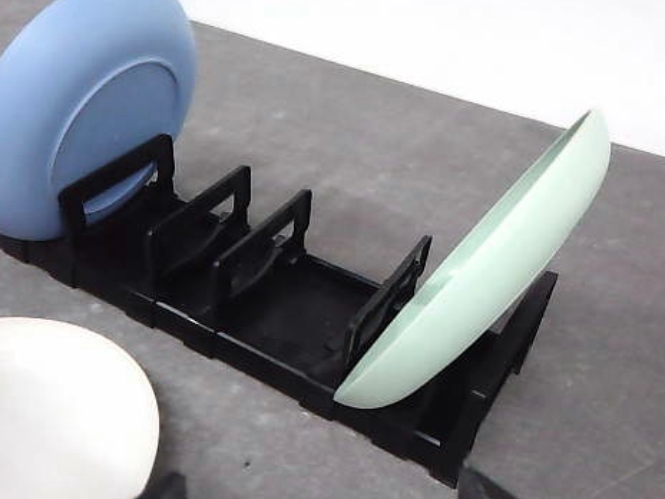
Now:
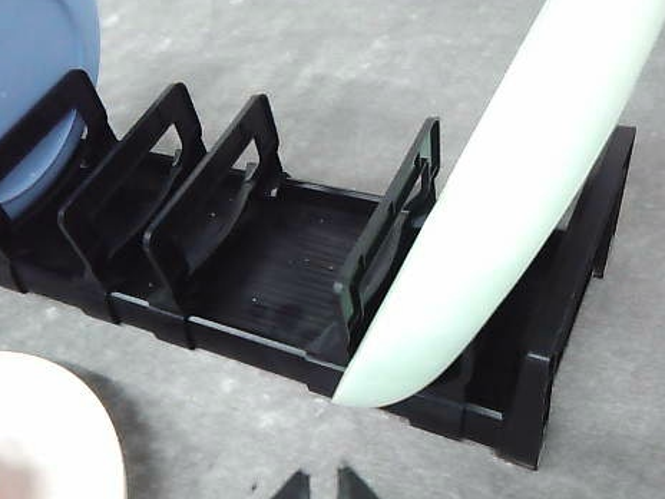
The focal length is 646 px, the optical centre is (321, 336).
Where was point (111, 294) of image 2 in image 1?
[156, 302]
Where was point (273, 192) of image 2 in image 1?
[293, 260]
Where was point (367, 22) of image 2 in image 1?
[376, 159]
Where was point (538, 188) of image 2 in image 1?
[506, 278]
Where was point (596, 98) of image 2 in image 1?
[544, 238]
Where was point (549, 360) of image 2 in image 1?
[484, 399]
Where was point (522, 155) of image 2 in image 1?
[502, 257]
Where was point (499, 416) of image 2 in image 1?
[438, 444]
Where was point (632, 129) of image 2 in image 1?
[555, 275]
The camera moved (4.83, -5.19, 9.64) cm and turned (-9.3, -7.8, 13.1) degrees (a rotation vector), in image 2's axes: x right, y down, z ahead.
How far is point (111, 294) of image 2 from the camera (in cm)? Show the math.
Same point in image 1: (156, 302)
Lens distortion: small
Corrected for the turn = (156, 302) rotated by (9.3, 7.8, -13.1) degrees = (229, 226)
Shift in x = 229 - 111 = 118 px
Pixels from centre = 229 - 321 = -92 px
Depth = (focal length × move right - pixels from centre × move ahead) / shift = (646 × 4.83 - (-92) × 9.64) / 118 = (3120.18 - (-886.88)) / 118 = 4007.06 / 118 = 34.0 cm
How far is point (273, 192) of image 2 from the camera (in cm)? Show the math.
Same point in image 1: (293, 260)
Lens distortion: small
Corrected for the turn = (293, 260) rotated by (9.3, 7.8, -13.1) degrees = (352, 150)
Shift in x = 352 - 273 = 79 px
Pixels from centre = 352 - 321 = 31 px
Depth = (focal length × move right - pixels from centre × move ahead) / shift = (646 × 4.83 - 31 × 9.64) / 79 = (3120.18 - 298.84) / 79 = 2821.34 / 79 = 35.7 cm
